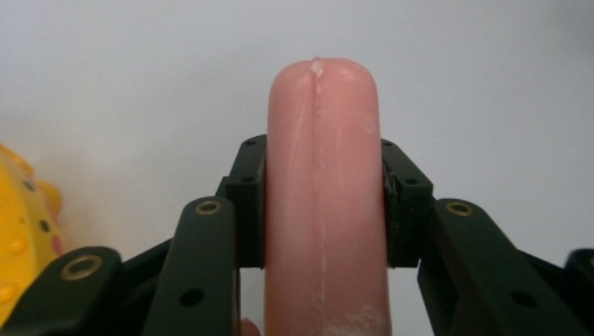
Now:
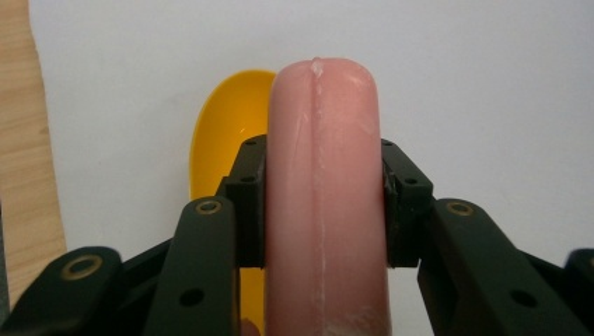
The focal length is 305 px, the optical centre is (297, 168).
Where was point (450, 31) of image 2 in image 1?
[215, 29]
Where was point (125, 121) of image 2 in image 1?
out of view
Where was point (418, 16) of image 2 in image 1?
[181, 22]
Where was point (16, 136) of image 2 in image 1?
out of view
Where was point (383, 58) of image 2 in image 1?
[144, 71]
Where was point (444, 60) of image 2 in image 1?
[209, 59]
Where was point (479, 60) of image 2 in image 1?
[246, 51]
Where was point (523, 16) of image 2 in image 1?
out of view
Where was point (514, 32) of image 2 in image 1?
[280, 17]
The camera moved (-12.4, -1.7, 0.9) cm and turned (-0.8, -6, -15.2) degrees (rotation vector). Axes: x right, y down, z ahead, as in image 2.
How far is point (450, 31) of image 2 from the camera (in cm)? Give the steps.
Same point in image 1: (215, 29)
Lens distortion: small
Corrected for the turn = (215, 29) rotated by (0.8, 6, 15.2) degrees = (287, 14)
Disparity in x = 287 - 450 = -163 px
Pixels from centre = 287 - 297 = -10 px
Depth = (focal length * move right - pixels from centre * move ahead) / disparity = (305 * (-12.4) - (-10) * 0.9) / (-163) = (-3782 - (-9)) / (-163) = -3773 / (-163) = 23.1 cm
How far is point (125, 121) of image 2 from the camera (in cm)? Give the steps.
Same point in image 1: out of view, so can't triangulate
Estimated depth ≈ 17.8 cm
